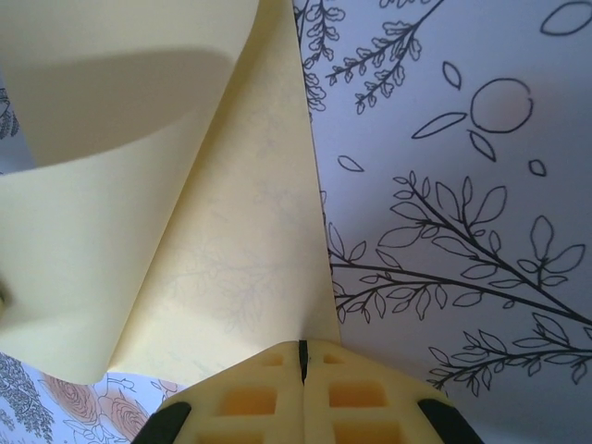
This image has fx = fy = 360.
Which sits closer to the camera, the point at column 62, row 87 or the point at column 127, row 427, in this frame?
Going with the point at column 62, row 87.
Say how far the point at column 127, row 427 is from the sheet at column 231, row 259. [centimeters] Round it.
About 11 cm.
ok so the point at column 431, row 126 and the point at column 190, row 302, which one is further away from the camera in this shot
The point at column 190, row 302 is further.
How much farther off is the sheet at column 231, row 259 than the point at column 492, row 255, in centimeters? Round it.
That's about 3 cm.
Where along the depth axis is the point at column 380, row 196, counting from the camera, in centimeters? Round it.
It's about 7 cm away.
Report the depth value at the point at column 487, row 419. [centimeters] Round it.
I'd estimate 8 cm.
